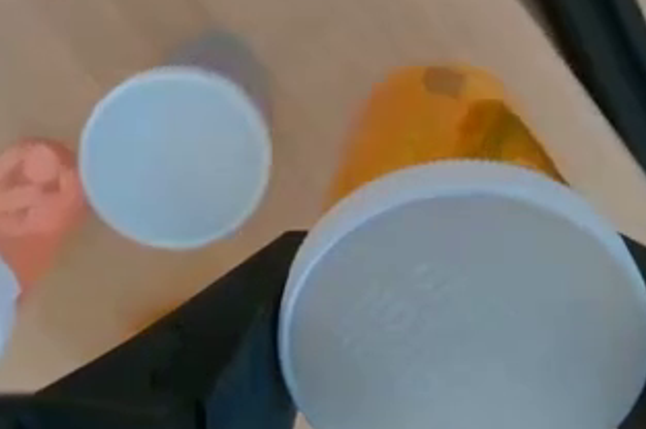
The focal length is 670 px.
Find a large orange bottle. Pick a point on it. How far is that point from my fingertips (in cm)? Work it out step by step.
Where the fingertips would meet: at (442, 257), depth ≈ 10.9 cm
Large orange bottle: at (438, 215), depth ≈ 7.6 cm
Ahead = object depth − fingertip depth = 7.6 − 10.9 = -3.3 cm
Right of the fingertips ≈ -0.4 cm
Down from the fingertips ≈ -1.0 cm
Straight-line distance = √(ahead² + right² + down²) = √((-3.3)² + (-0.4)² + (-1.0)²) = 3.5 cm
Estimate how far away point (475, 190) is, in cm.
7.6
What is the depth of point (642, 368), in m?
0.08
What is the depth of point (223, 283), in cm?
8.4
